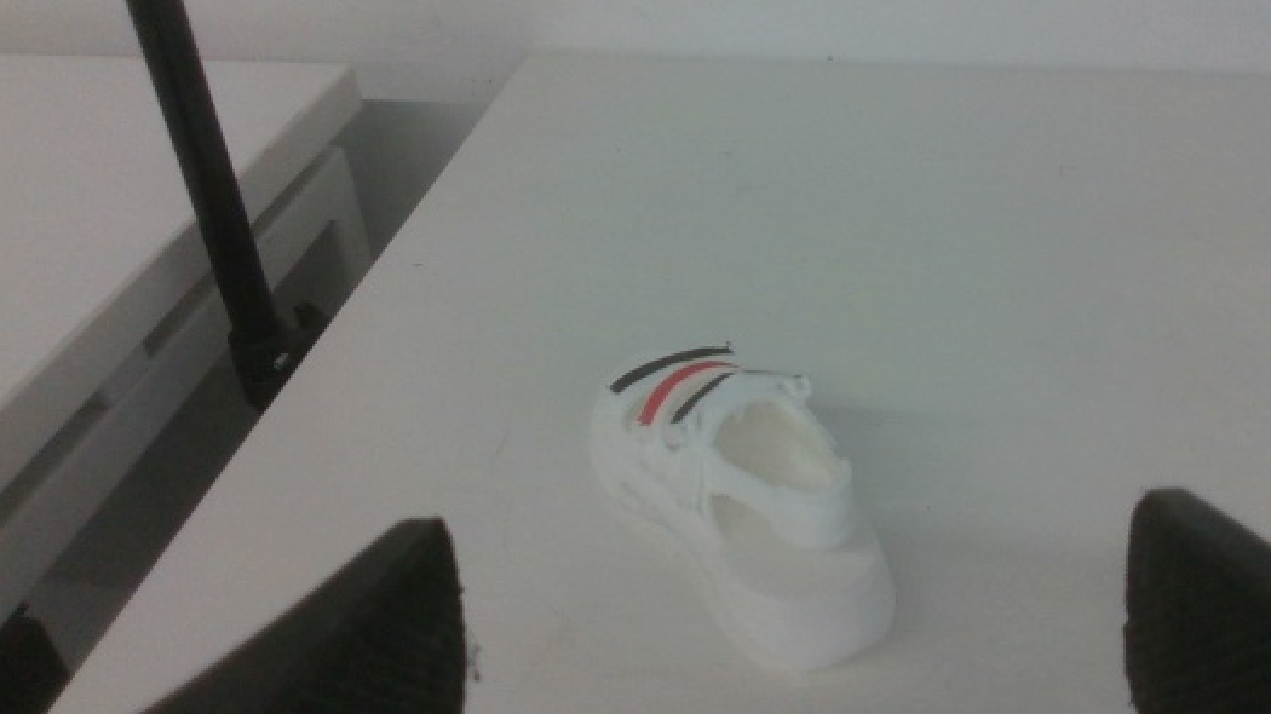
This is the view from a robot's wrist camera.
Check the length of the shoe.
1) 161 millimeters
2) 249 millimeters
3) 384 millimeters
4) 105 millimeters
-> 4
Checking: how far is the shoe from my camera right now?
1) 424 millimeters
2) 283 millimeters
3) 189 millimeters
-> 2
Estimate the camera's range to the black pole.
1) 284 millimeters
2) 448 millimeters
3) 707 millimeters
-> 2
